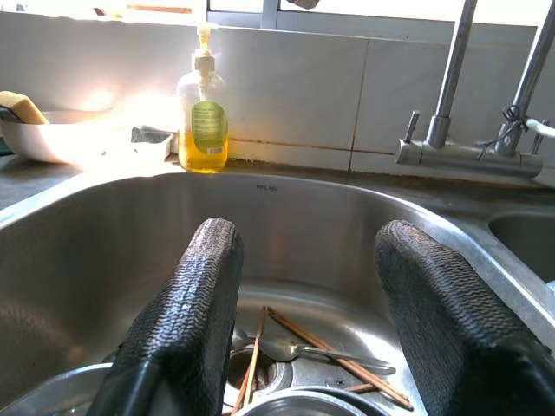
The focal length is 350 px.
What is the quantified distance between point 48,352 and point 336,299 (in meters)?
0.359

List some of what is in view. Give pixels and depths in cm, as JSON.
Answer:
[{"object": "spoon", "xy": [295, 347], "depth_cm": 47.0}]

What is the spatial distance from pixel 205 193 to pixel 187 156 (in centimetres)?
5.7

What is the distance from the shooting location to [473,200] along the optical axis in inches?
18.34

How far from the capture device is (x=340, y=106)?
512 mm

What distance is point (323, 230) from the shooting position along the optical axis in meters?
0.506

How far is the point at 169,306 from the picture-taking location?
6.2 cm

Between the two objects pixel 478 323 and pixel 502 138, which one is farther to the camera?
pixel 502 138

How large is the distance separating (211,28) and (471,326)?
0.461m

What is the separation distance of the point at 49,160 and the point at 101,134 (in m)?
0.073

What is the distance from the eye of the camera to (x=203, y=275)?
0.070m

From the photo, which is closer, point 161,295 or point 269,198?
point 161,295

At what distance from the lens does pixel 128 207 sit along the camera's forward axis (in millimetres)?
449

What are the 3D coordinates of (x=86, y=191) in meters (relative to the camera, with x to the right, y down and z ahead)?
(-0.220, -0.014, 0.401)

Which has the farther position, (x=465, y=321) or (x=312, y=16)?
(x=312, y=16)

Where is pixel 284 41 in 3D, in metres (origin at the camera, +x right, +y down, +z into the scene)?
(0.009, -0.227, 0.488)

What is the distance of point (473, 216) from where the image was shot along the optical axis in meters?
0.416

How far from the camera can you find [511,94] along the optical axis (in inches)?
18.83
